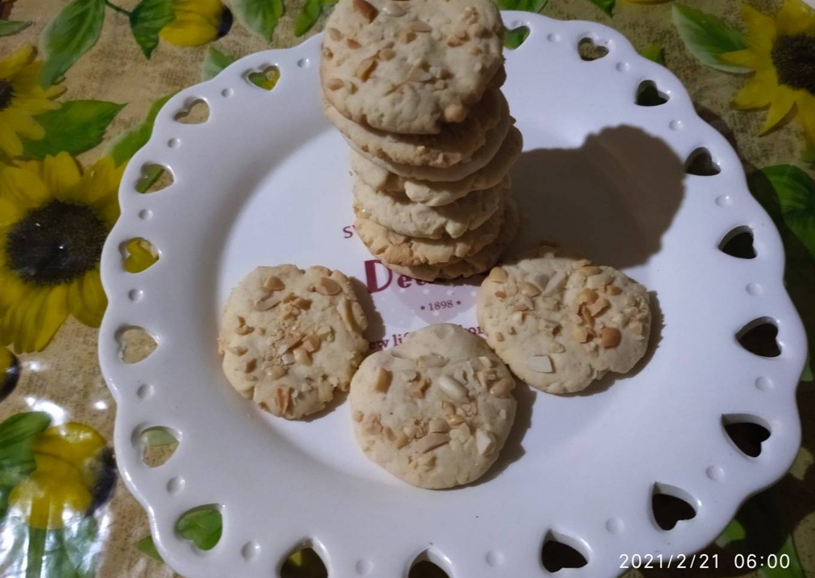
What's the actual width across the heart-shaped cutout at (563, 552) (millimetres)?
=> approx. 19 millimetres
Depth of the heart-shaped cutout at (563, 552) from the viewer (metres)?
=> approx. 0.337 metres
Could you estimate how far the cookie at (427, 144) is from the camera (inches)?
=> approx. 11.8 inches
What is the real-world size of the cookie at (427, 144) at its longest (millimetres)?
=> approx. 57 millimetres
